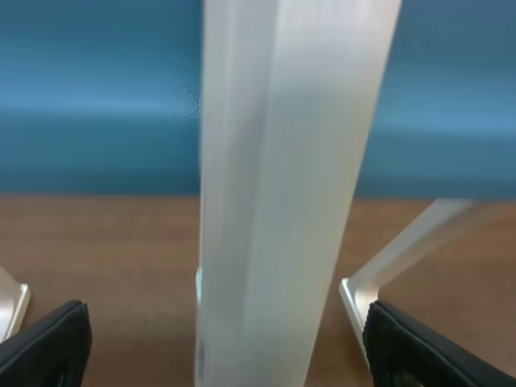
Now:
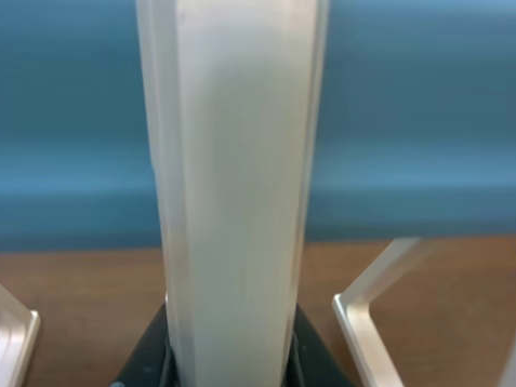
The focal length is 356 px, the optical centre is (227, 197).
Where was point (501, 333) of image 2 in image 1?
[514, 325]
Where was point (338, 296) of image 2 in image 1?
[345, 281]
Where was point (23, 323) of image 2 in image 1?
[11, 297]
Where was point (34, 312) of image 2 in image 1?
[23, 286]
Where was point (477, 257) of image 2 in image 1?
[489, 248]
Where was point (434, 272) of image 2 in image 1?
[444, 261]
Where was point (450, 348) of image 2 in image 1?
[461, 339]
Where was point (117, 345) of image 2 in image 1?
[111, 324]
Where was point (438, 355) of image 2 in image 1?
hidden
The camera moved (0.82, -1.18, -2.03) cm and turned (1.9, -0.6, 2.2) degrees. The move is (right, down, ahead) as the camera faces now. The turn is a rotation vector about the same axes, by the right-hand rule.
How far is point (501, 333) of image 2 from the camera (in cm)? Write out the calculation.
In image 1: (514, 325)
Lens distortion: small
Without the rotation = (514, 325) rotated by (-1.9, 0.6, -2.2) degrees = (529, 328)
Disparity in x = 529 - 501 = 28 px
Pixels from centre = 529 - 227 = 302 px
Depth = (focal length * move right - pixels from centre * move ahead) / disparity = (356 * 0.82 - 302 * (-2.03)) / 28 = (291.92 - (-613.06)) / 28 = 904.98 / 28 = 32.3 cm
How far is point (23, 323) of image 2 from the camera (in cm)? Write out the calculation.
In image 1: (11, 297)
Lens distortion: small
Without the rotation = (11, 297) rotated by (-1.9, 0.6, -2.2) degrees = (18, 317)
Disparity in y = 317 - 323 = -6 px, too small to triangulate
Depth by eye: about 28.0 cm
